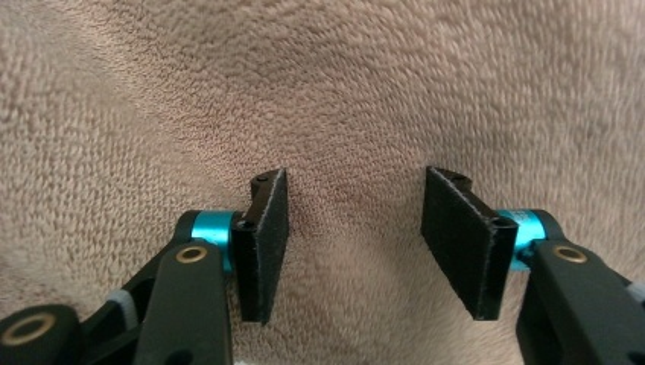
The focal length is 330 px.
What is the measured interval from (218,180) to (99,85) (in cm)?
4.7

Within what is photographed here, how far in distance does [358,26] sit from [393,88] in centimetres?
2.2

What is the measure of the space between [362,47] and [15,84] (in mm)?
101

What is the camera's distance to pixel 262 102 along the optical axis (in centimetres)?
11.0

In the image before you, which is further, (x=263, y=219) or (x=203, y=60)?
(x=203, y=60)

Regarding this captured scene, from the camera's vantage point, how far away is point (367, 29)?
9.8 cm

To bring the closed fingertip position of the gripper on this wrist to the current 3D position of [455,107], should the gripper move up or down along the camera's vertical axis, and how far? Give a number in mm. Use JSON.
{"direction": "up", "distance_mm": 33}

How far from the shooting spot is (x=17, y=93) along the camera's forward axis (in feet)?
0.308

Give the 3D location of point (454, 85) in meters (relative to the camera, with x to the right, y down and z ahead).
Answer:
(0.042, -0.031, 0.105)

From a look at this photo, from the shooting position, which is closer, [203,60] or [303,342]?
[203,60]

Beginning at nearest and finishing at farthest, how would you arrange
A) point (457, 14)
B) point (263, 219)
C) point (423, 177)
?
point (263, 219) → point (457, 14) → point (423, 177)

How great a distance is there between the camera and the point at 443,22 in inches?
3.91

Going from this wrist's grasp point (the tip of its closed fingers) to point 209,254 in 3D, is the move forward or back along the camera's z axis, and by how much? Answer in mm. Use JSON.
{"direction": "back", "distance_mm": 42}

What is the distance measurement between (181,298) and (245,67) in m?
0.074

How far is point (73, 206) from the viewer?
10.2 centimetres

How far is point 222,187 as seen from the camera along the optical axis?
0.117 meters

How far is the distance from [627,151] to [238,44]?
0.446 ft

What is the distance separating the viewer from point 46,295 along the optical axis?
0.105 metres

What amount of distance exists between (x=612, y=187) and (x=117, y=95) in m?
0.175

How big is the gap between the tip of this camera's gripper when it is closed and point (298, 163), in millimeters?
23

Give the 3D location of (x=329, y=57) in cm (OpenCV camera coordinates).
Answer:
(0.3, -3.9, 10.2)

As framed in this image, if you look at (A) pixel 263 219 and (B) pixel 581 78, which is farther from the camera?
(B) pixel 581 78

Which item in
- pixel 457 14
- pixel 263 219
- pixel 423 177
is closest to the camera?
pixel 263 219

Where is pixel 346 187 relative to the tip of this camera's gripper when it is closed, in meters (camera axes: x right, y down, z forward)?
(0.000, -0.007, 0.008)

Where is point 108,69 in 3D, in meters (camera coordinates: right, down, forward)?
(-0.068, -0.037, 0.105)

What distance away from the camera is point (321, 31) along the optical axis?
98 millimetres

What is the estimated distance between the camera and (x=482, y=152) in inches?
4.60
